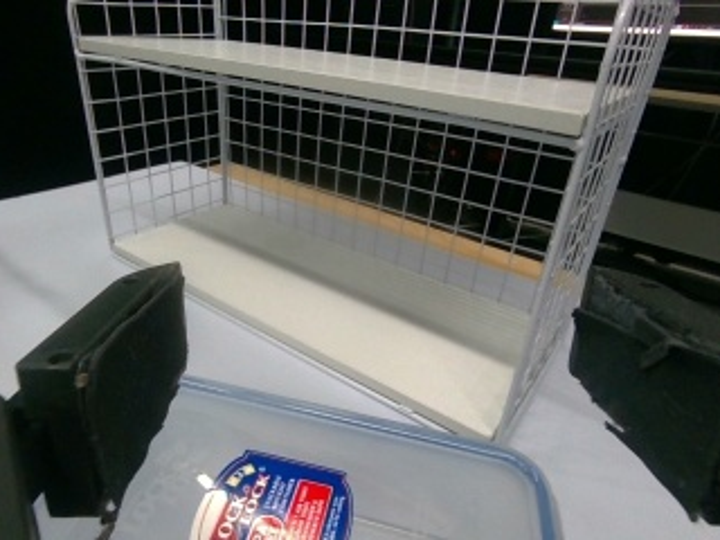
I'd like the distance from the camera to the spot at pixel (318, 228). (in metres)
0.549 metres from the camera.
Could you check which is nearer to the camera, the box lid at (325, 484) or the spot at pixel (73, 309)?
The box lid at (325, 484) is the nearer one.
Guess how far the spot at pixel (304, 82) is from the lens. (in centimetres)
Approximately 27.5 centimetres.
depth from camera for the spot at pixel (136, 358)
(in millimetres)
Close to 73 millimetres.
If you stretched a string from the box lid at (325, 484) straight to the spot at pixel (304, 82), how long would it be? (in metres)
It's about 0.209 metres.
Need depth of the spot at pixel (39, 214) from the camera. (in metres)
0.547 metres or so.
